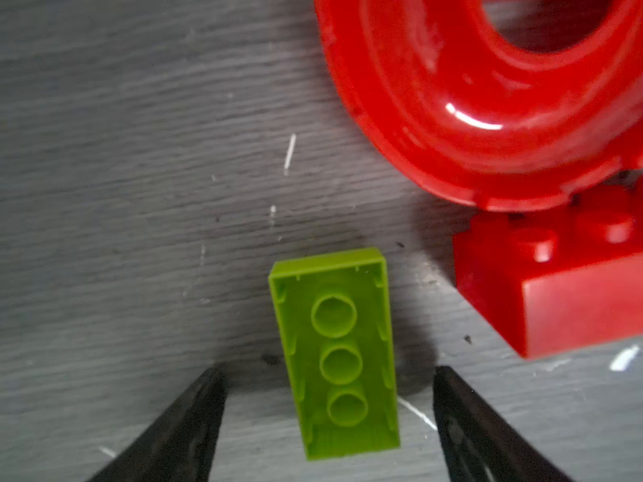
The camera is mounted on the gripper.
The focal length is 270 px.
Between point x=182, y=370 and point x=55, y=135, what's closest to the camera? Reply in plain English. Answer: Point x=55, y=135, it seems.
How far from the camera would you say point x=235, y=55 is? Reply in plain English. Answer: Roughly 6.9 centimeters from the viewpoint.
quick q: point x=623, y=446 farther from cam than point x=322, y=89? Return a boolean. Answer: true
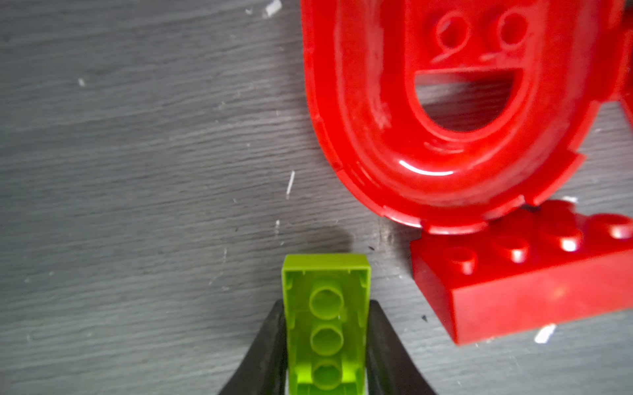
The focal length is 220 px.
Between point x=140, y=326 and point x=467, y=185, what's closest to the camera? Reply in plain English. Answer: Point x=467, y=185, it seems.
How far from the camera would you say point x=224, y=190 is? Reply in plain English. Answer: Roughly 8.7 centimeters from the viewpoint.
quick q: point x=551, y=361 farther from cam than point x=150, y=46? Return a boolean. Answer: true
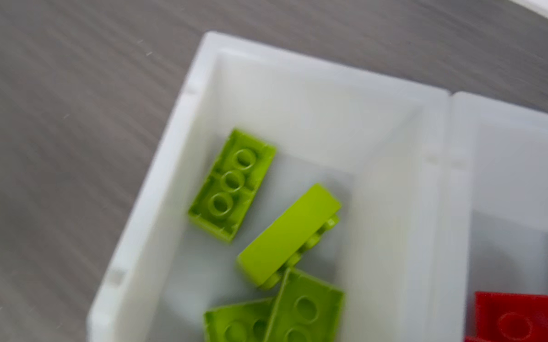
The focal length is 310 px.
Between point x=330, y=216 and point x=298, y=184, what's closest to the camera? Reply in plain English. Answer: Point x=330, y=216, it seems.
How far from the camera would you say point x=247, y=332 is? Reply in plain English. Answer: Roughly 16.7 centimeters from the viewpoint.
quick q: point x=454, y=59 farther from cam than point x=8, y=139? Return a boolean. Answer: true
